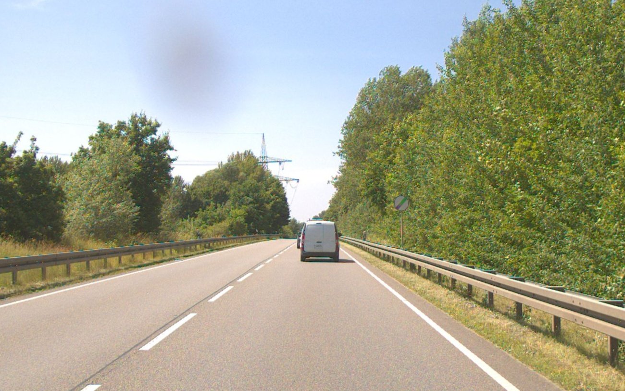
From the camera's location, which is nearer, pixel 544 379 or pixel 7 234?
pixel 544 379

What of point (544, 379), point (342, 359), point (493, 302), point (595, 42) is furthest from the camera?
point (595, 42)

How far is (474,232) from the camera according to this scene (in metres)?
23.6

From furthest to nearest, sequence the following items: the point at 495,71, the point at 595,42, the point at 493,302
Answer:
the point at 495,71
the point at 595,42
the point at 493,302

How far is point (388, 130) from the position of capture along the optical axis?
77915 millimetres

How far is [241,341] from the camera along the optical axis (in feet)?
34.2

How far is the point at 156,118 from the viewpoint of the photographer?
175 ft

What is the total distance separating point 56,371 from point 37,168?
29619 mm

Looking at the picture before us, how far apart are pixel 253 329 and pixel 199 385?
405 centimetres

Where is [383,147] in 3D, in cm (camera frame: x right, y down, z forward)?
(674, -431, 7328)

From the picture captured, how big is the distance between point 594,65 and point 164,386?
1520 cm

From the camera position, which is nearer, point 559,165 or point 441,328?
point 441,328

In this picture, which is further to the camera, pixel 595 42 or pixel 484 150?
pixel 484 150

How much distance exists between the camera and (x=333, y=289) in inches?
739

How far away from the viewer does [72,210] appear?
129 feet

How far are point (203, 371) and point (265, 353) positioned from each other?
123 cm

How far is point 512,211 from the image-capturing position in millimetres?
19313

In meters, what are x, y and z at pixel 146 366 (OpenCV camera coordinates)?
(-1.79, 1.76, 8.38)

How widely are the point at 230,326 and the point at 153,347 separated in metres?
2.16

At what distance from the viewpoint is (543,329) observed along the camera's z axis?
36.2 ft

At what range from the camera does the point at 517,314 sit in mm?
12553

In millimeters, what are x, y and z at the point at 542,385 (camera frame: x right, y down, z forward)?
(2243, 1772, 7482)

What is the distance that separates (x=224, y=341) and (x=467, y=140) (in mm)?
15236
